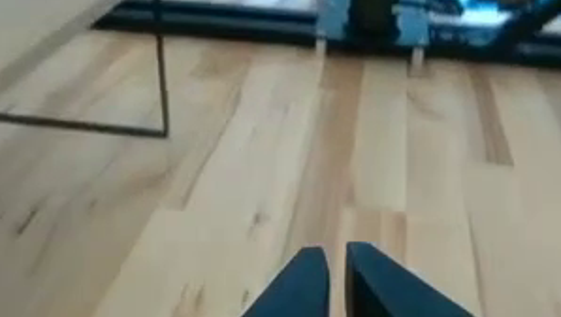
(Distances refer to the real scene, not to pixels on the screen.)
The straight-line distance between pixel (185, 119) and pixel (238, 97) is 65 millimetres.
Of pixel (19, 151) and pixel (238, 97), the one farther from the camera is pixel (238, 97).
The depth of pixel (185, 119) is 548 millimetres.
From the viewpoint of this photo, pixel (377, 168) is 490 millimetres away.
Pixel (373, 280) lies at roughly 88 millimetres from the camera.
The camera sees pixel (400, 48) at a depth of 671 millimetres.
